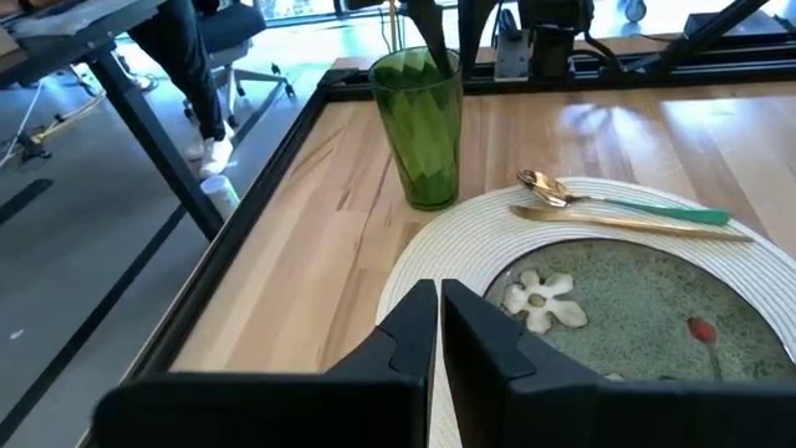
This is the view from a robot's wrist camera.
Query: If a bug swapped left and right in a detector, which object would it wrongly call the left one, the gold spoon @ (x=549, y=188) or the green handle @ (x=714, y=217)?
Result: the green handle
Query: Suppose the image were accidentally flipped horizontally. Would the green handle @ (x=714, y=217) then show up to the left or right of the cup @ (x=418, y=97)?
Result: left
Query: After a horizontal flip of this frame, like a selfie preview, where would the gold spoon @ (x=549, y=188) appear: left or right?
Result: left
